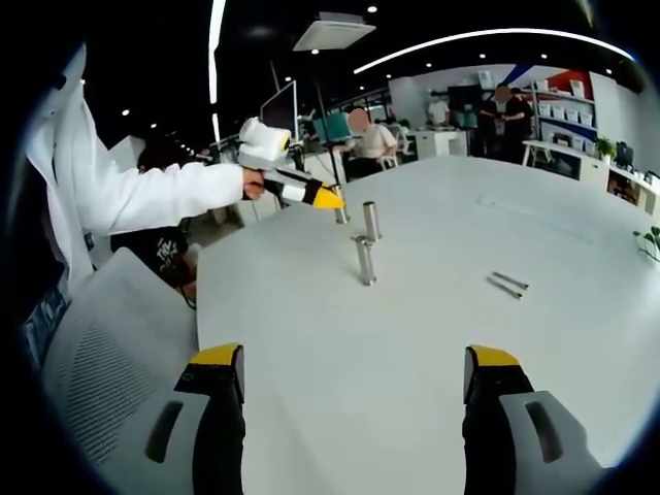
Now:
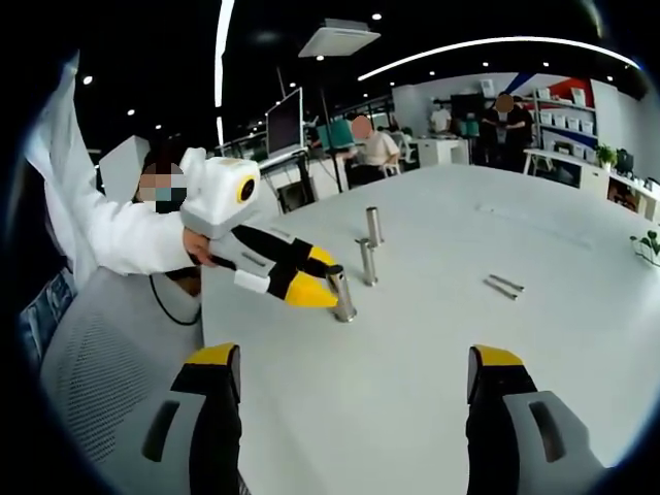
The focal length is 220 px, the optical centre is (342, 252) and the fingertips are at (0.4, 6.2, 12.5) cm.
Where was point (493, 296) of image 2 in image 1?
[497, 295]
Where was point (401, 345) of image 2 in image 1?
[401, 348]
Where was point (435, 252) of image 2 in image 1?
[435, 248]
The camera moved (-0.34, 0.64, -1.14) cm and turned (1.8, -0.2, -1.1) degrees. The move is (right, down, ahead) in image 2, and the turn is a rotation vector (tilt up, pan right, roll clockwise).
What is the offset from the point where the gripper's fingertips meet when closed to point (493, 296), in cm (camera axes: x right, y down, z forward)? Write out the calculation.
In image 1: (497, 295)
Lens distortion: too large to triangulate
Depth by eye ~ 21.1 cm
Right of the camera ~ 17.9 cm
Down from the camera ~ 5.2 cm
Offset = (right, down, depth) - fingertips = (17.9, 5.2, 21.1) - (0.4, 6.2, 12.5) = (17.5, -1.0, 8.6) cm
Between the fingers? no
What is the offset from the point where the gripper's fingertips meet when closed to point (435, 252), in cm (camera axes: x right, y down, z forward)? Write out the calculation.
In image 1: (435, 248)
Lens distortion: small
Corrected for the turn = (435, 248) rotated by (-1.8, 0.2, 1.1) degrees = (436, 257)
Parallax in y = 257 - 252 = 5 px, too small to triangulate
Depth by eye ~ 31.8 cm
Right of the camera ~ 14.4 cm
Down from the camera ~ -0.1 cm
Offset = (right, down, depth) - fingertips = (14.4, -0.1, 31.8) - (0.4, 6.2, 12.5) = (14.0, -6.3, 19.3) cm
Between the fingers? no
